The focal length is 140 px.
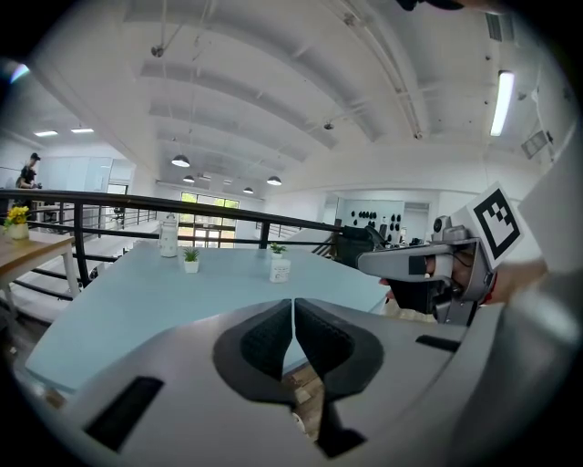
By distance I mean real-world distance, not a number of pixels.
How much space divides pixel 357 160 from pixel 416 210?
2.725 metres

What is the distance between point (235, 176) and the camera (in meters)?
5.872

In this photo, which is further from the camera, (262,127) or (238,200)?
(238,200)

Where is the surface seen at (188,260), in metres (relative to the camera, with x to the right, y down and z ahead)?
(-0.370, 0.102, 0.419)

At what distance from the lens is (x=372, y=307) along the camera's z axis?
392 mm

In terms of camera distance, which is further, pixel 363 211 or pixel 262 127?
pixel 363 211

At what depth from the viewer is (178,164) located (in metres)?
2.949

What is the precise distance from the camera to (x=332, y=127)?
2.230 m

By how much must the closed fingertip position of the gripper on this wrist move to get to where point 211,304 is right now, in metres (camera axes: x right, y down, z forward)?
(-0.213, 0.132, 0.190)

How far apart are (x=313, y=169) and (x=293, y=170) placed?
1133mm

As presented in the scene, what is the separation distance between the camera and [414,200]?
11.691ft

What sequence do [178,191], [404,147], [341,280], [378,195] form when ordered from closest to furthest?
[341,280]
[404,147]
[378,195]
[178,191]

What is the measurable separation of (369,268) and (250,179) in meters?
7.210

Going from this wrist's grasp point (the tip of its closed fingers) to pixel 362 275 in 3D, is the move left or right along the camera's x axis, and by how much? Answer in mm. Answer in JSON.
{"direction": "right", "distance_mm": 393}

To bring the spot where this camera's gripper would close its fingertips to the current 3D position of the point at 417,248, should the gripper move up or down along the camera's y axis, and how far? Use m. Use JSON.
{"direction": "up", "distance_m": 0.038}

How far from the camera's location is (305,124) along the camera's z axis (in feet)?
10.766

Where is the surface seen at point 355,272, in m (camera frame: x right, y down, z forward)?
(0.388, 0.244, 0.771)

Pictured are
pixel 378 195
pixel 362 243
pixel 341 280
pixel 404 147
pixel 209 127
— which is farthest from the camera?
pixel 378 195

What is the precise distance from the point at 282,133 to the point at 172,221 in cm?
432.7

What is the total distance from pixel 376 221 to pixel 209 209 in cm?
536.5

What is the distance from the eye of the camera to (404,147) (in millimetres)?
2516

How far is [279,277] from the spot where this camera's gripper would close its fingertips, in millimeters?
403

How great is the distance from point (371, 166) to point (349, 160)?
0.757 metres

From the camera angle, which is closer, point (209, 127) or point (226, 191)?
point (209, 127)

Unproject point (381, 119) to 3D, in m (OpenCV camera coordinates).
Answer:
(2.051, -2.594, 2.282)

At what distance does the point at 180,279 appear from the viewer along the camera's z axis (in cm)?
36.4

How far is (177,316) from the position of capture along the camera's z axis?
221 mm
